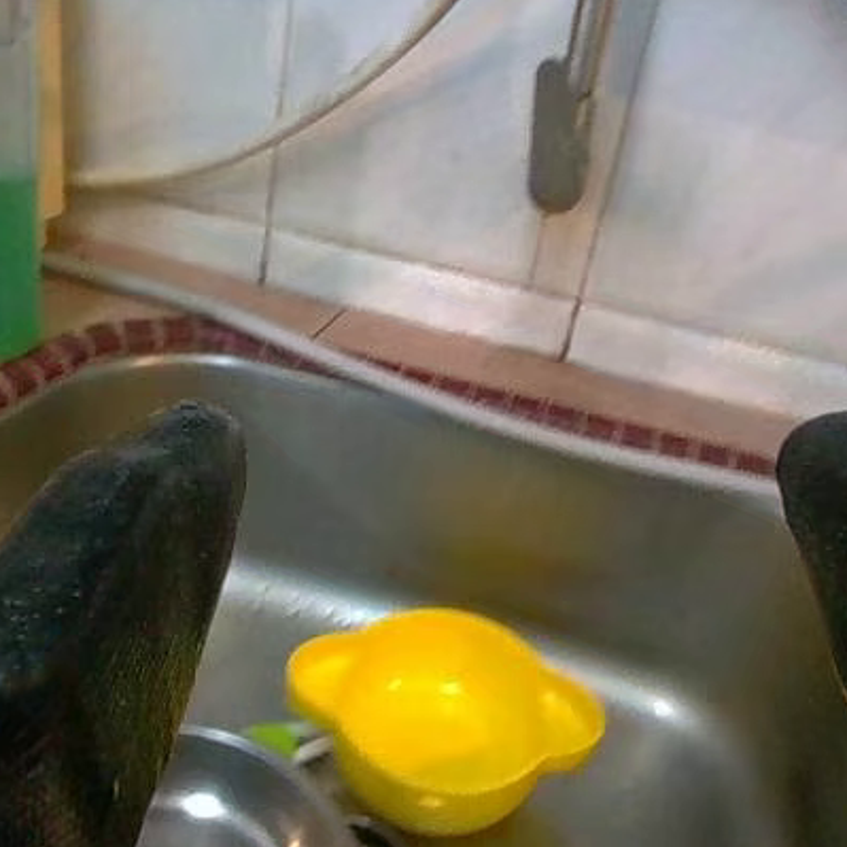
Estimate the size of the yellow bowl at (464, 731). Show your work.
True size: about 10.7 cm
Opposite edges: (386, 616), (517, 810)
Apparent size = sqrt((517 - 386)^2 + (810 - 616)^2) = 234 px
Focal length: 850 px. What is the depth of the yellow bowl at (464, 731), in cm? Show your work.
Depth = focal length * true size / apparent size = 850 * 10.7 / 234 = 38.9 cm
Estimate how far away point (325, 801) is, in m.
0.35
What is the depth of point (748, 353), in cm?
47.1
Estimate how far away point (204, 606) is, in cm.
8.7
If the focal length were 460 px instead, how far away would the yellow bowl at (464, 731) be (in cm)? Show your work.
Depth = focal length * true size / apparent size = 460 * 10.7 / 234 = 21.0 cm
